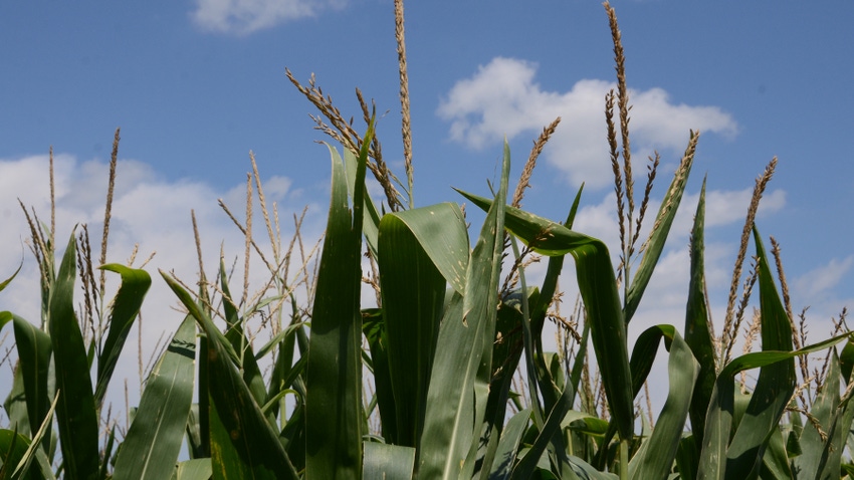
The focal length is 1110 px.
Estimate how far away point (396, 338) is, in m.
1.56
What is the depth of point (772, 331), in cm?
192.9
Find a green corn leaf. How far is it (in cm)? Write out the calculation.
Position in the image: (700, 325)
Opposite edges: (694, 472), (704, 179)
Apparent size = √((704 - 694)² + (472 - 179)²) = 293 px
True size ≈ 50.0 cm
Distance from the camera = focal length × true size / apparent size = 1110 × 50.0 / 293 = 189.4 cm
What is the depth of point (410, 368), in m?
1.56
